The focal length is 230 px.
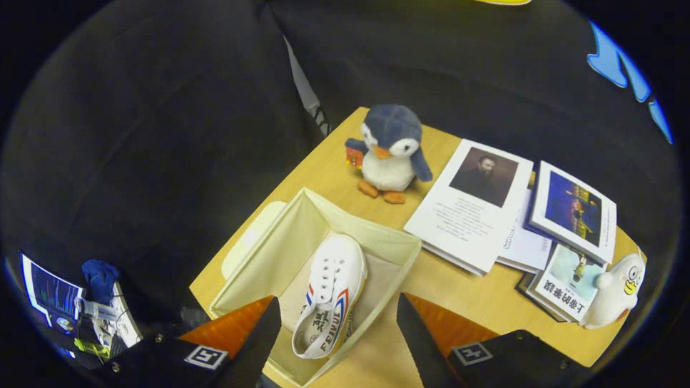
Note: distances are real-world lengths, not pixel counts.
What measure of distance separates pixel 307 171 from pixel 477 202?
1.438 feet

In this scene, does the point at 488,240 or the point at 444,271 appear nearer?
the point at 488,240

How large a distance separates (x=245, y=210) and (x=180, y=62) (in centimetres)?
79.6

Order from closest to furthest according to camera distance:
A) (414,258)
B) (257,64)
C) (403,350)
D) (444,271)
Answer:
(414,258) → (403,350) → (444,271) → (257,64)

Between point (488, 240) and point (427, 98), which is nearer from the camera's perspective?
point (488, 240)

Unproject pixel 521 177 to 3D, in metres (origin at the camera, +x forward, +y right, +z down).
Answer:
(0.365, 0.348, -0.045)

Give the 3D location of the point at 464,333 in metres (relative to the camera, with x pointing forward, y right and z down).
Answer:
(0.084, 0.060, 0.077)

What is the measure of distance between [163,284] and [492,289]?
1.295 metres

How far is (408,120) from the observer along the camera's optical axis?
0.348 meters

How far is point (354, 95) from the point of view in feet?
2.553

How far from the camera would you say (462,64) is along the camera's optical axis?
42.9 centimetres

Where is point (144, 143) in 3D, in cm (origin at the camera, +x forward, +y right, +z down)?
(54.7, -66.0, -20.9)

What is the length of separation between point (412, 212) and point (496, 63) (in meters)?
0.456

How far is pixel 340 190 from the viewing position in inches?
22.38

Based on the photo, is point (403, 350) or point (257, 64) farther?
point (257, 64)

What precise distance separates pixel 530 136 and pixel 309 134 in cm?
93.2

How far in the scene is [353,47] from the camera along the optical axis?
1.944 ft

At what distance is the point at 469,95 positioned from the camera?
1.597 feet

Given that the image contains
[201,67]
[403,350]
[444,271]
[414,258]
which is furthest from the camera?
[201,67]

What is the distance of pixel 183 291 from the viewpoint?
3.010ft

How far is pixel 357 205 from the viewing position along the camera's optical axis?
529 mm

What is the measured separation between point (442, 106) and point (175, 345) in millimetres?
713

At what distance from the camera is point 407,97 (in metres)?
0.631
